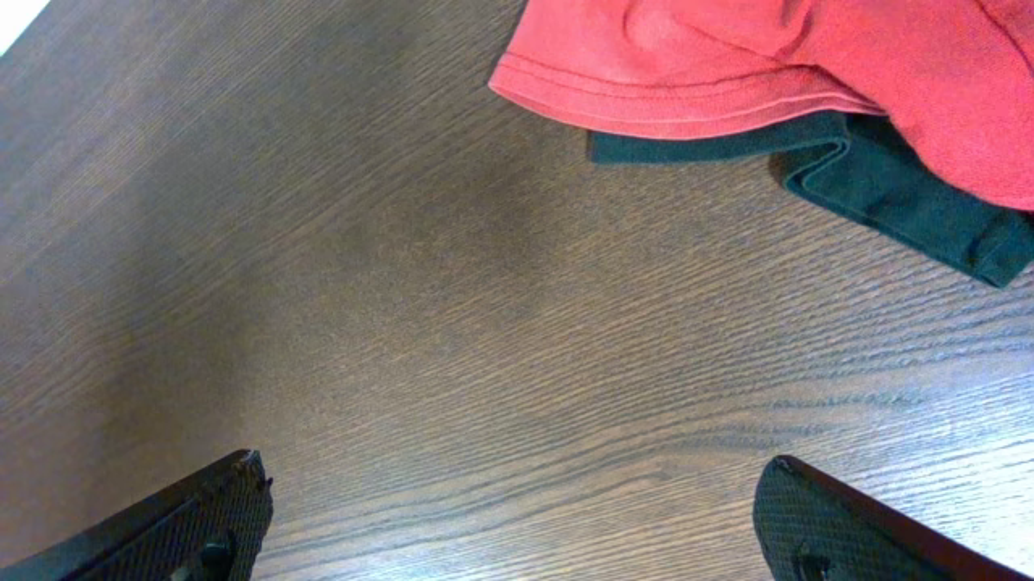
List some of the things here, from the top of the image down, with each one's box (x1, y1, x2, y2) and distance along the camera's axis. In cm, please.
- red cloth: [491, 0, 1034, 210], 16.1 cm
- dark green cloth: [590, 111, 1034, 287], 18.6 cm

